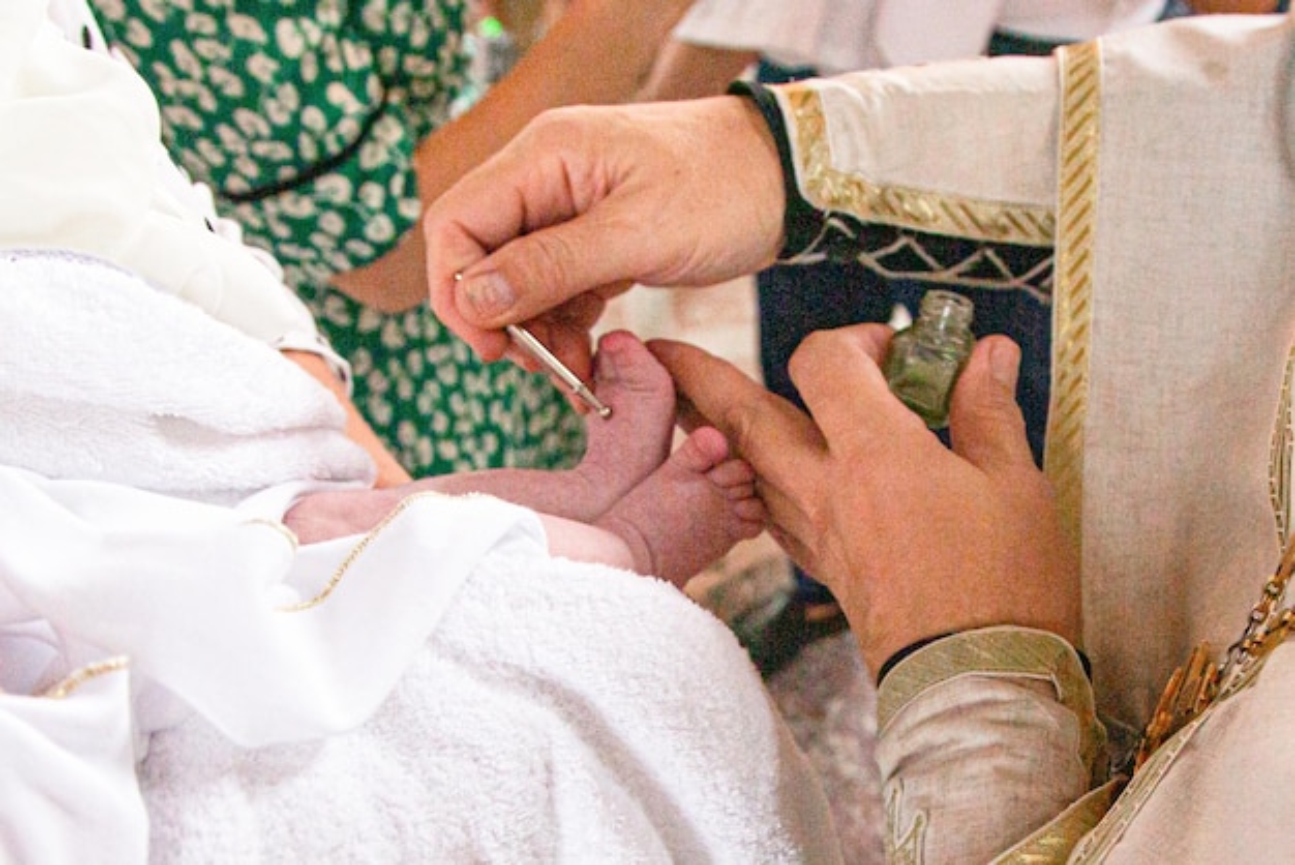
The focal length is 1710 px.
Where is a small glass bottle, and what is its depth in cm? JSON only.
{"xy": [931, 356], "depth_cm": 75.9}
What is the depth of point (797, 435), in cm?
76.7
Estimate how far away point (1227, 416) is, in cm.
71.7
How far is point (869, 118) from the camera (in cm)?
77.6
